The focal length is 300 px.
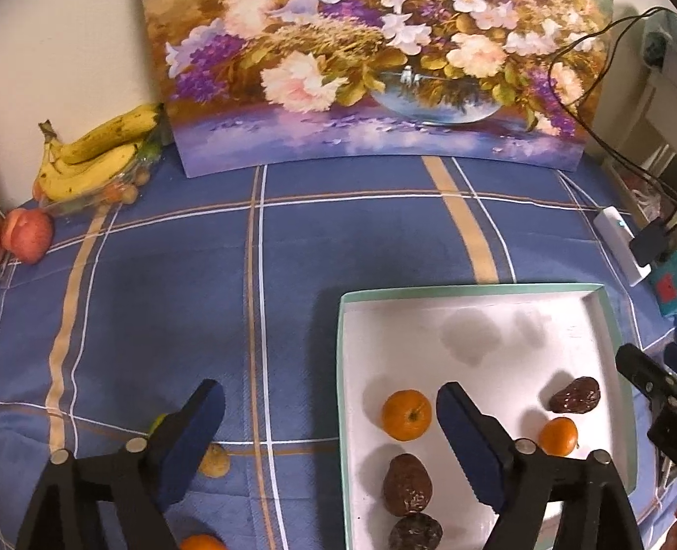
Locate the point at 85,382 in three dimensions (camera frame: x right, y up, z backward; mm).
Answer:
(-237, -95, -194)

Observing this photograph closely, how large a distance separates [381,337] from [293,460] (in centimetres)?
11.5

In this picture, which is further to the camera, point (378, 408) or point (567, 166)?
point (567, 166)

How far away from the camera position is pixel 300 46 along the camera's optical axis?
233 mm

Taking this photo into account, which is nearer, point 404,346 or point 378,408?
point 378,408

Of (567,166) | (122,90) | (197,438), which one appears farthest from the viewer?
(567,166)

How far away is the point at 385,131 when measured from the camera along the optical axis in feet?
1.038

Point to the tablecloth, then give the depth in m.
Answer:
[274,273], 0.253 m

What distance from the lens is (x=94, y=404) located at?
18.5 cm

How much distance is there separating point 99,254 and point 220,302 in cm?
18.2

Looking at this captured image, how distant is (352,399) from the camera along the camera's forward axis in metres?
0.204

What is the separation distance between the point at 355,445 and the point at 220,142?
12.80 inches

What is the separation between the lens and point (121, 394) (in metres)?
0.194

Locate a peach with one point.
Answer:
(27, 236)

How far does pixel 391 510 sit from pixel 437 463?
0.172 feet

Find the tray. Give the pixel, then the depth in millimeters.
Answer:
(470,292), 229 millimeters

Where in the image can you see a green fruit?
[157, 423]

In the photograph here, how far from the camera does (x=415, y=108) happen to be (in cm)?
29.7

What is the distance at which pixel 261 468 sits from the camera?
178 millimetres

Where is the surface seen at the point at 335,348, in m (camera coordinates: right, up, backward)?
(-0.002, -0.056, -0.225)

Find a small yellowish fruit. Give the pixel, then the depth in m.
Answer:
[215,462], 0.163 m

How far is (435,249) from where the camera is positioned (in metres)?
0.267
